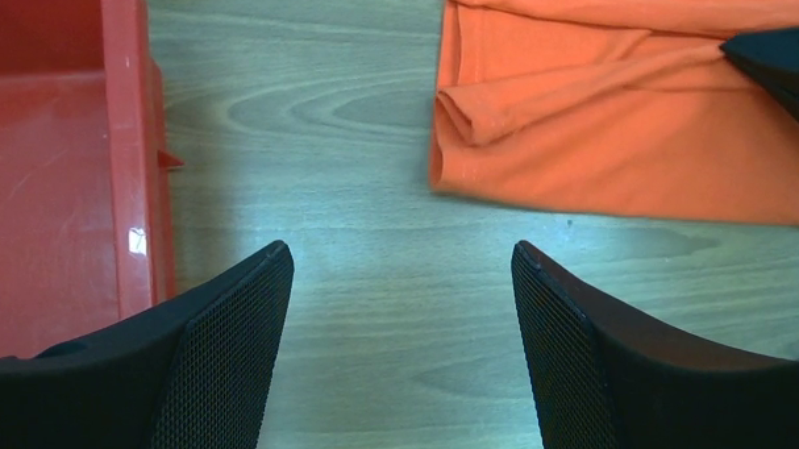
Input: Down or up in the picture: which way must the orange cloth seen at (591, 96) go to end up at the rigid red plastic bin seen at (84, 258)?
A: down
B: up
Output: A
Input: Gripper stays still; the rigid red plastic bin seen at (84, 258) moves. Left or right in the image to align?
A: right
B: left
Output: A
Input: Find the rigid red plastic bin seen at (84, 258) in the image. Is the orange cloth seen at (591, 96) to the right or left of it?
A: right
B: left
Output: A
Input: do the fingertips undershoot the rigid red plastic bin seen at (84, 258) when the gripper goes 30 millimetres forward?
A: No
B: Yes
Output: B
